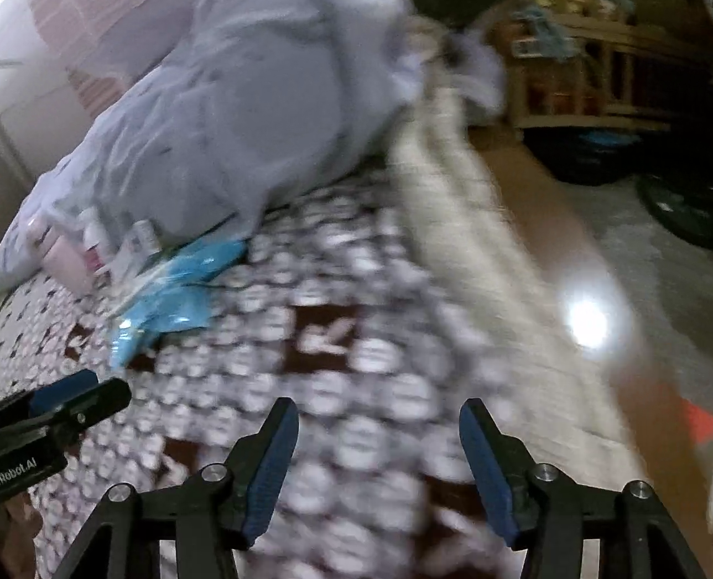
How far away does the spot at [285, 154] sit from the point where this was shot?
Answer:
25.1 cm.
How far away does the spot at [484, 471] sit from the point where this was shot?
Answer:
8.2 cm.
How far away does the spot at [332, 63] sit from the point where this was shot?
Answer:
21.5 cm.
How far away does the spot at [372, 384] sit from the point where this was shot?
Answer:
18.1 cm.
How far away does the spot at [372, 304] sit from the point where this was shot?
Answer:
22.7 cm.
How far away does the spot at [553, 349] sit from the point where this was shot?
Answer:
12.7 cm.
